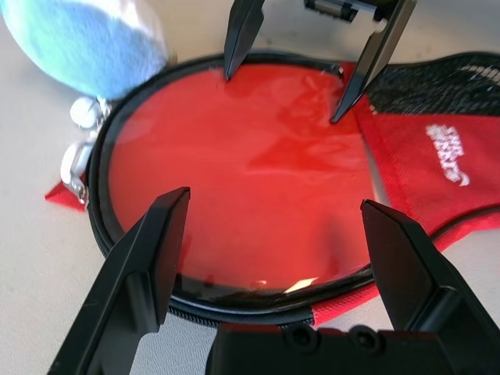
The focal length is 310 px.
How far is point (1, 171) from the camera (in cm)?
19.0
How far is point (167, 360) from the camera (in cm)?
14.2
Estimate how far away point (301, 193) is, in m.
0.167
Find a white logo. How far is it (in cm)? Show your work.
Pixel: (445, 137)
Edges: (438, 125), (464, 185)
Apparent size = sqrt((464 - 438)^2 + (185 - 125)^2) = 65 px
Real size ≈ 3.6 cm
Distance = focal length * real size / apparent size = 310 * 3.6 / 65 = 17.2 cm
